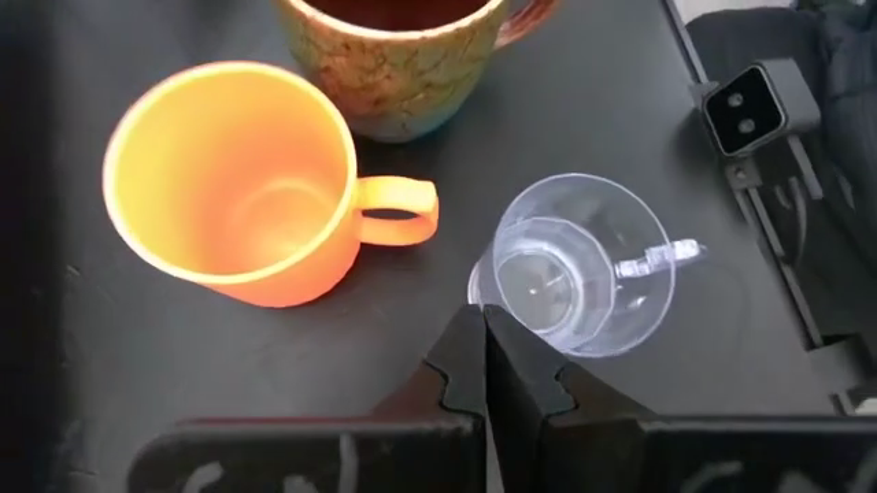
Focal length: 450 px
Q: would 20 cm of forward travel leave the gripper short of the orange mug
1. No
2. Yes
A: 1.
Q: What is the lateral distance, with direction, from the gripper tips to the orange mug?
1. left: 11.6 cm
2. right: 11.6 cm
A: 1.
